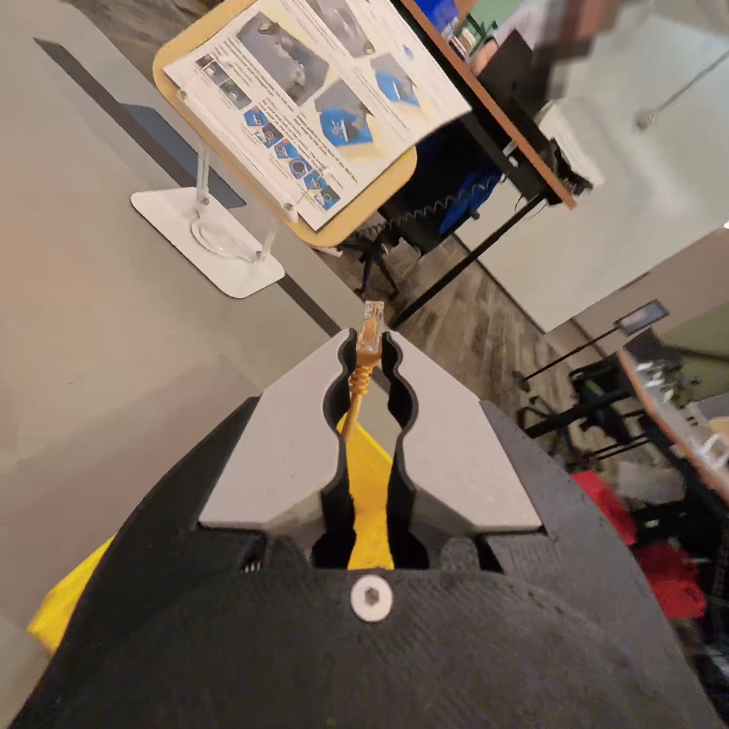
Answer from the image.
The depth gap between the surface at (x=602, y=539) and the farther printed sheet at (x=311, y=88) is 0.43 m.
Comparing the surface at (x=629, y=226) with the surface at (x=621, y=391), the nearer to the camera is the surface at (x=621, y=391).
In this photo, of the surface at (x=60, y=47) and the surface at (x=482, y=176), the one closer to the camera is the surface at (x=60, y=47).
Looking through the camera, the surface at (x=722, y=184) is about 3.36 m away.
The segment joining the surface at (x=722, y=184) and the printed sheet at (x=311, y=88) has a length of 4.86 m.
Measured point to point, the surface at (x=482, y=176) and the surface at (x=621, y=391) are 1.56 m apart.
As the crow flies, the surface at (x=629, y=226) to the surface at (x=60, y=47) is 4.83 m.
Measured from the camera, the surface at (x=69, y=325) is 0.38 m away.
